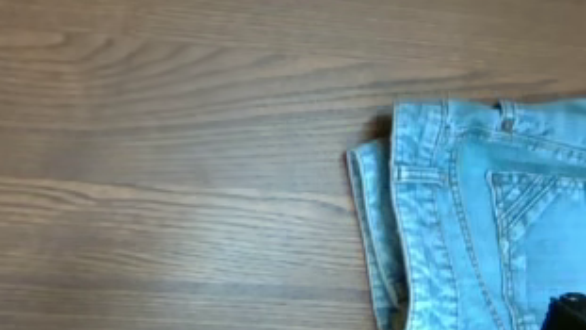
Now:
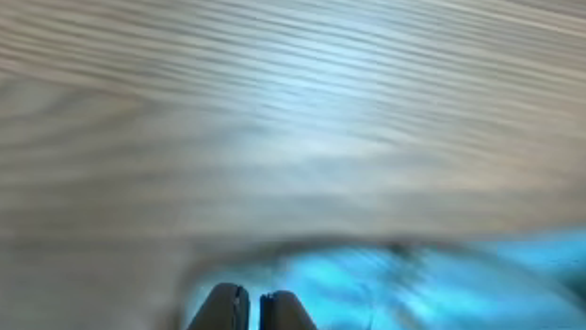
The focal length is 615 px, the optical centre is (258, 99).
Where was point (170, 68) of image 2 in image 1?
[230, 29]
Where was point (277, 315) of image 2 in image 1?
on the gripper
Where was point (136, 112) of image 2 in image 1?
[216, 53]
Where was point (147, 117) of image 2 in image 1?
[222, 55]
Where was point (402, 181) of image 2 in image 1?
[366, 76]
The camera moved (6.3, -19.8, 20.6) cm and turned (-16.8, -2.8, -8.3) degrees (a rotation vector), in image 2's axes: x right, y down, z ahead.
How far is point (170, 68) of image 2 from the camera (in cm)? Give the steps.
In image 1: (230, 29)
Lens distortion: small
Without the rotation = (230, 29) rotated by (16.8, 2.8, 8.3) degrees = (284, -166)
Shift in y = -166 - 68 = -234 px
Pixels from centre = -166 - 99 = -265 px
Depth = (focal length × move down - pixels from centre × move ahead) / shift = (615 × (-19.8) - (-265) × 20.6) / (-234) = (-12177 - (-5459)) / (-234) = -6718 / (-234) = 28.7 cm
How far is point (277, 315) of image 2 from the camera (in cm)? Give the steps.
In image 1: it moves with the camera, so can't triangulate
Depth by eye ≈ 8.0 cm
